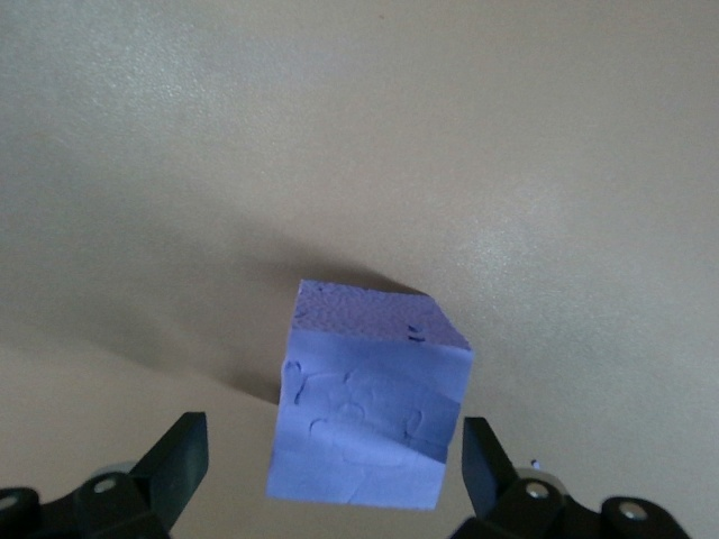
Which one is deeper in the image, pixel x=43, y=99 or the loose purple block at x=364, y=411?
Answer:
Pixel x=43, y=99.
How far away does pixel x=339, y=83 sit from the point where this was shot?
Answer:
17.4 centimeters.
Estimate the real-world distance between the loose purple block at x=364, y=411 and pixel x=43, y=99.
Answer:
16.8 centimeters.
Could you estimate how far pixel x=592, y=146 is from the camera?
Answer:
18.8 centimeters.
